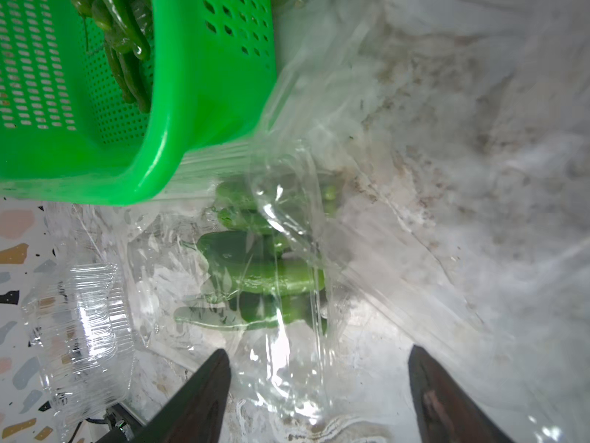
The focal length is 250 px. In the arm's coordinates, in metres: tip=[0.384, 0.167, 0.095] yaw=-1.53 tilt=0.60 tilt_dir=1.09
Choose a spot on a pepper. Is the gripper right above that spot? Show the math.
Pepper: pixel (121, 20)
Spot straight below the gripper: (383, 285)
Error right in the picture ≈ -0.176 m
Error up in the picture ≈ 0.164 m
Picture right, in the arm's axes = (cos(yaw), sin(yaw)) = (cos(-1.53), sin(-1.53)) = (0.041, -0.999)
Picture up, in the arm's axes = (-sin(yaw), cos(yaw)) = (0.999, 0.041)
Move = error right · picture right + error up · picture up = -0.176 · (0.041, -0.999) + 0.164 · (0.999, 0.041) = (0.157, 0.183) m
New position = tip + move = (0.384, 0.167) + (0.157, 0.183) = (0.541, 0.350) m
Length of the move = √(0.157² + 0.183²) = 0.241 m
Lined up (within 0.02 m)? 0.241 ≥ 0.02, so no
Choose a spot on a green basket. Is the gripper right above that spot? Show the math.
Green basket: pixel (62, 143)
Spot straight below the gripper: (383, 285)
Error right in the picture ≈ -0.378 m
Error up in the picture ≈ 0.098 m
Picture right, in the arm's axes = (cos(yaw), sin(yaw)) = (cos(-1.53), sin(-1.53)) = (0.041, -0.999)
Picture up, in the arm's axes = (-sin(yaw), cos(yaw)) = (0.999, 0.041)
Move = error right · picture right + error up · picture up = -0.378 · (0.041, -0.999) + 0.098 · (0.999, 0.041) = (0.082, 0.382) m
New position = tip + move = (0.384, 0.167) + (0.082, 0.382) = (0.466, 0.549) m
Length of the move = √(0.082² + 0.382²) = 0.391 m
Lined up (within 0.02 m)? 0.391 ≥ 0.02, so no
